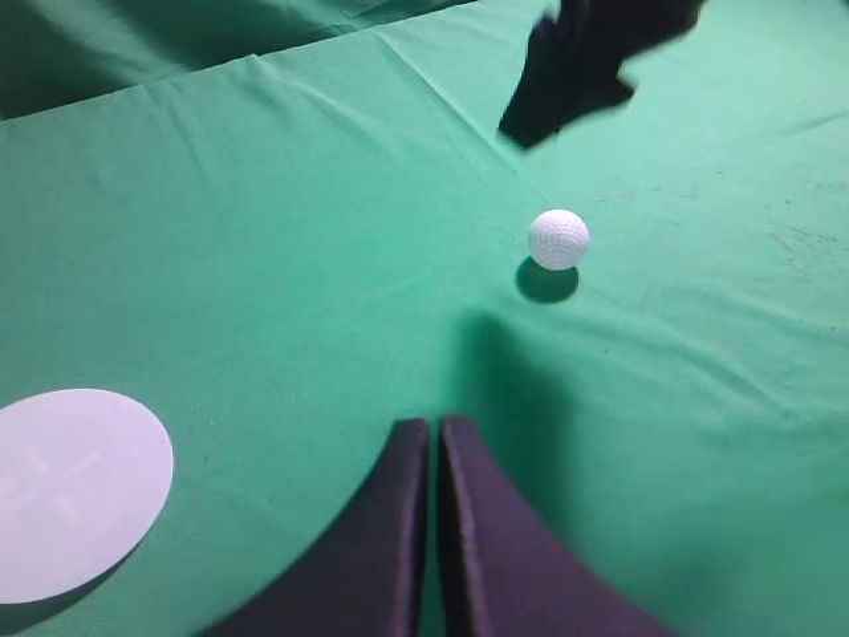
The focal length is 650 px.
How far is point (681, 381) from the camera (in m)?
0.380
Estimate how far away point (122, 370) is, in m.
0.396
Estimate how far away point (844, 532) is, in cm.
31.8
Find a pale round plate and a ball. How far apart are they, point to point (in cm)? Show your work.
Pale round plate: pixel (86, 457), depth ≈ 35.0 cm
Ball: pixel (559, 238), depth ≈ 41.6 cm
Difference across the image ≈ 29.2 cm
Depth difference = 41.6 - 35.0 = 6.6 cm
Total distance = √(difference across the image² + depth difference²) = √(29.2² + 6.6²) = 29.9 cm
